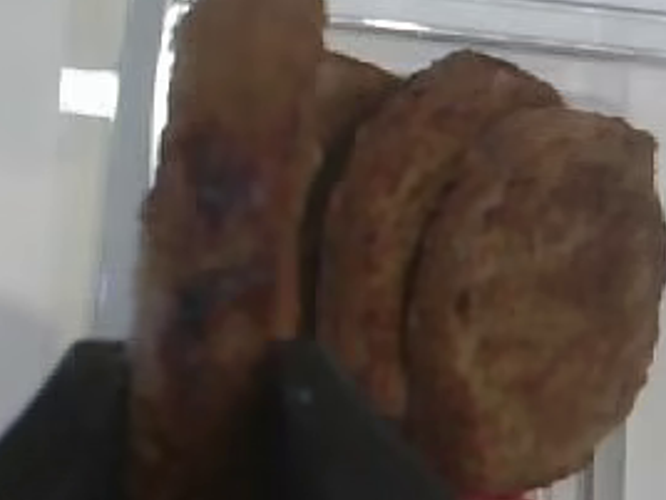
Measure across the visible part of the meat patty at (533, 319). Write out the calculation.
Actual size ≈ 8.4 cm
Edge pixels: (504, 493), (568, 111)
Apparent size = √((568 - 504)² + (493 - 111)²) = 387 px
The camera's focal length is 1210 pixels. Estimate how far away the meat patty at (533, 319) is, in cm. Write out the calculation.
Distance from the camera = focal length × actual size / apparent size = 1210 × 8.4 / 387 = 26.3 cm
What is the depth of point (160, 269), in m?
0.106
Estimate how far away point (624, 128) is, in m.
0.277
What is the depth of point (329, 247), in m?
0.246
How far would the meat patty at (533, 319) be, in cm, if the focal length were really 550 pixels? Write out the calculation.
Distance from the camera = focal length × actual size / apparent size = 550 × 8.4 / 387 = 11.9 cm
